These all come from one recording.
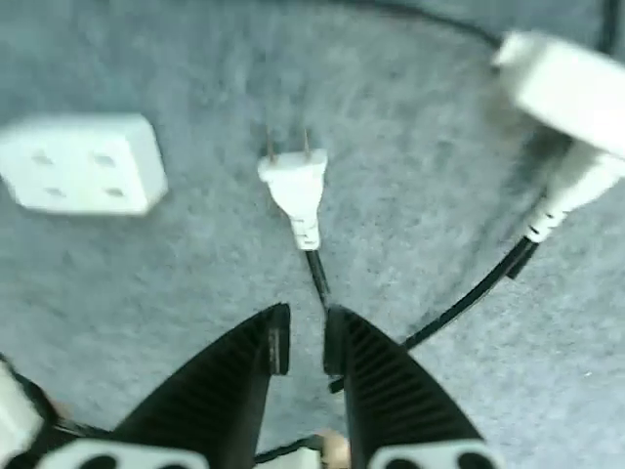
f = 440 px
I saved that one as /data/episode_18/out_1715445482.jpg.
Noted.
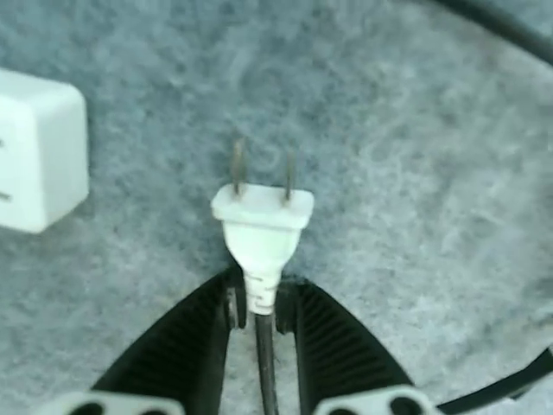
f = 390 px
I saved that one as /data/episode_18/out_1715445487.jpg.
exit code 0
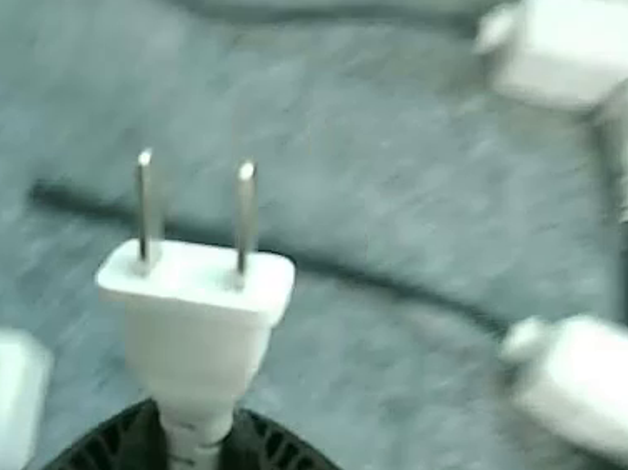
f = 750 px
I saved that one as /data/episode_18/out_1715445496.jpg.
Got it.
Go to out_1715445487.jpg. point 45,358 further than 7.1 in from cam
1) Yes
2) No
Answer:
2)
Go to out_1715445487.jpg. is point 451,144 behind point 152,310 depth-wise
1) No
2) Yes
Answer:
1)
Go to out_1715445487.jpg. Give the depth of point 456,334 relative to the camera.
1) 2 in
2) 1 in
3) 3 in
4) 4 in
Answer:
4)
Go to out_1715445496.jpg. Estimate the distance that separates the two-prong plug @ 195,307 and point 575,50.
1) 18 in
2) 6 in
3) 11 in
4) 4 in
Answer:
2)
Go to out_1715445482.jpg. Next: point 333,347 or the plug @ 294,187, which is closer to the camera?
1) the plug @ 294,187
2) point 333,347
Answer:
2)
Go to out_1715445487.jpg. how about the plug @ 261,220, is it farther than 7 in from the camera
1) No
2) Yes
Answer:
1)
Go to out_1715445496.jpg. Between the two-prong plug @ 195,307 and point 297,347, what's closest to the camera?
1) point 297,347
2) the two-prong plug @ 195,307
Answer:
2)
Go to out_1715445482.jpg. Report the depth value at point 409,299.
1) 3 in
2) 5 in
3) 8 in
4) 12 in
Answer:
3)
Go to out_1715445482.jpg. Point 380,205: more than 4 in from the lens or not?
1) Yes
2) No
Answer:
1)
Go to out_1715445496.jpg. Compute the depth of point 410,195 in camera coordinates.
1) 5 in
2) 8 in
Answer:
2)
